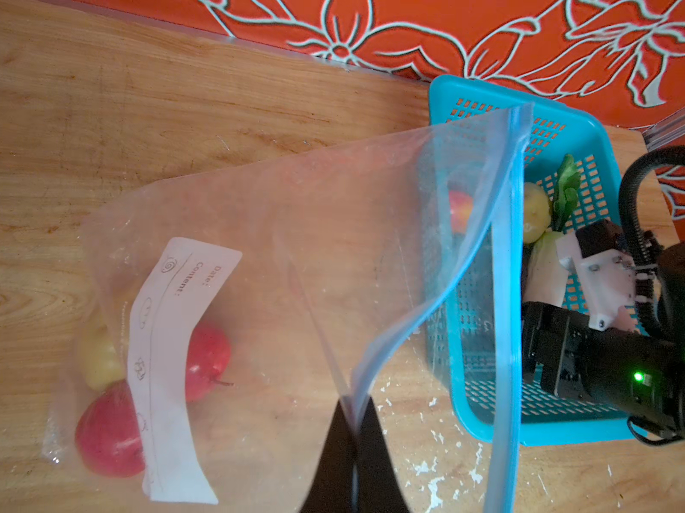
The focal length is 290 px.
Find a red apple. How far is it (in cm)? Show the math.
Pixel: (107, 433)
Opposite edges: (75, 436), (138, 426)
Size in the image = sqrt((138 - 75)^2 + (436 - 426)^2) = 64 px
Real size ≈ 4.5 cm
Depth = focal length * real size / size in the image = 290 * 4.5 / 64 = 20.4 cm
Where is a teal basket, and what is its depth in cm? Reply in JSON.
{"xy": [558, 421], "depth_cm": 25.2}
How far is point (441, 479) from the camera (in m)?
0.310
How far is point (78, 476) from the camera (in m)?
0.241
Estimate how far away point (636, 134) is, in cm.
59.5
